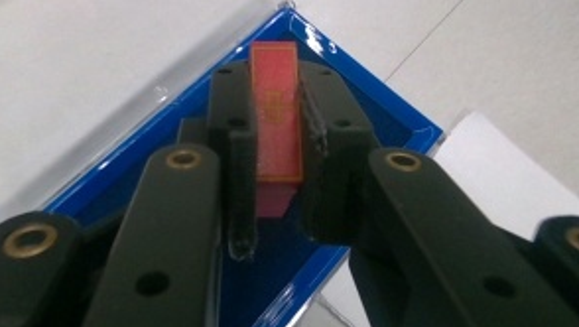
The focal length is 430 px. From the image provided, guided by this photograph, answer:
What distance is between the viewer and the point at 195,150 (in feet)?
0.263

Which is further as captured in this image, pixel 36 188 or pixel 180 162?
pixel 36 188

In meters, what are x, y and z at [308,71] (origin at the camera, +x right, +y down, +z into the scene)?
(0.005, -0.024, 0.111)

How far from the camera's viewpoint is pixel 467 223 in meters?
0.068

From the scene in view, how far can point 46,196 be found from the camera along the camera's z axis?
149 mm

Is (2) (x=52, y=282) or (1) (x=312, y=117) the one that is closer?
(2) (x=52, y=282)

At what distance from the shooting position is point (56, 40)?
16.9 cm

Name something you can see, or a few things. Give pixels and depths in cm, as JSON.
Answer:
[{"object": "small red card", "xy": [276, 115], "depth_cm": 10.4}, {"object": "blue tray", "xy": [394, 119], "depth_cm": 17.3}]

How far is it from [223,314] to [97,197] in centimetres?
5.7

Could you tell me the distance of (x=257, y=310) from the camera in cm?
13.8

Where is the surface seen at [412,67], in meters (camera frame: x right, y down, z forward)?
(0.055, -0.044, 0.200)

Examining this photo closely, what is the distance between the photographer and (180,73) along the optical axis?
176 millimetres

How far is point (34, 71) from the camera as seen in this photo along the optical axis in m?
0.163

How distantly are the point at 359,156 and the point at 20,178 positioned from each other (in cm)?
13.0

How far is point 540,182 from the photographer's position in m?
0.192

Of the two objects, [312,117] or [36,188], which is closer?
[312,117]

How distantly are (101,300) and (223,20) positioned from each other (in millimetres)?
162

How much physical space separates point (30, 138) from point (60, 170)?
0.018 metres
